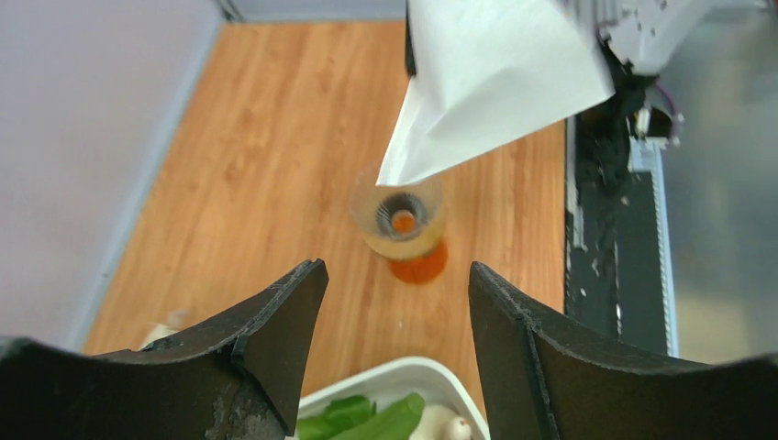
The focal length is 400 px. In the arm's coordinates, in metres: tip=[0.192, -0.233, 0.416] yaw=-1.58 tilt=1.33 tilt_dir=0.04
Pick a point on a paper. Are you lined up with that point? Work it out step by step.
Paper: at (511, 71)
Spot straight below the gripper: (456, 367)
Error right in the picture: about 0.052 m
Error up in the picture: about 0.080 m
Picture right, in the arm's axes = (cos(yaw), sin(yaw)) = (cos(-1.58), sin(-1.58)) = (-0.009, -1.000)
Picture up, in the arm's axes = (-sin(yaw), cos(yaw)) = (1.000, -0.009)
Move = error right * picture right + error up * picture up = 0.052 * (-0.009, -1.000) + 0.080 * (1.000, -0.009) = (0.080, -0.053) m
Target = tip + move = (0.192, -0.233) + (0.080, -0.053) = (0.272, -0.286) m
Length of the move = sqrt(0.080^2 + (-0.053)^2) = 0.096 m
Lined up (within 0.02 m)? 0.096 >= 0.02, so no
